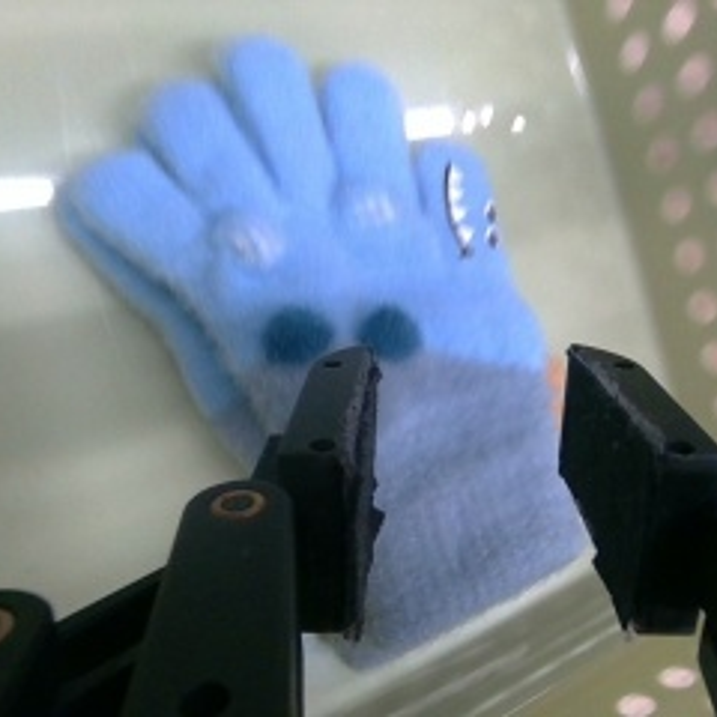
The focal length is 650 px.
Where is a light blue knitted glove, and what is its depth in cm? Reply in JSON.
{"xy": [380, 300], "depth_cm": 13.0}
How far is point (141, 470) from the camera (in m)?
0.142
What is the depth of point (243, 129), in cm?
14.2
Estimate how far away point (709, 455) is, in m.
0.068
